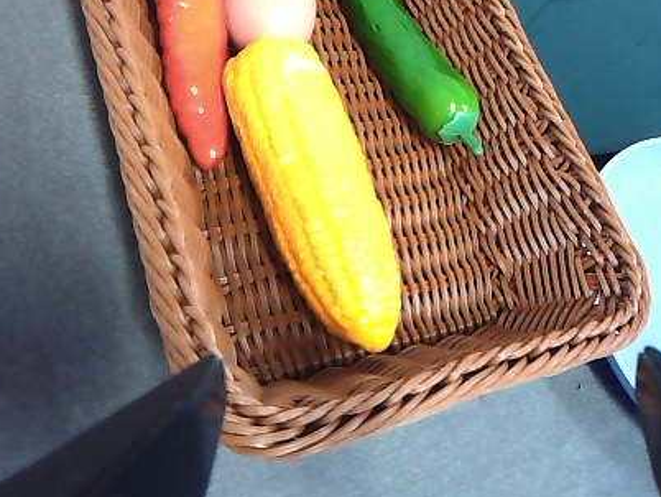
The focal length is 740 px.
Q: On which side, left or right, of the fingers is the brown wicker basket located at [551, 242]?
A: Right.
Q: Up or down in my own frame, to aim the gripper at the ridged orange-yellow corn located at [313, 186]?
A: Down.
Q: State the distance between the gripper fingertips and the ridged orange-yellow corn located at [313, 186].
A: 17.4 cm.
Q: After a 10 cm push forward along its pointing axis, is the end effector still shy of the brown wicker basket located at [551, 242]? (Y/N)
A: Y.
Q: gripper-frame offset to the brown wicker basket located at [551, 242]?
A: Right by 5.4 cm / down by 7.2 cm / forward by 20.9 cm.
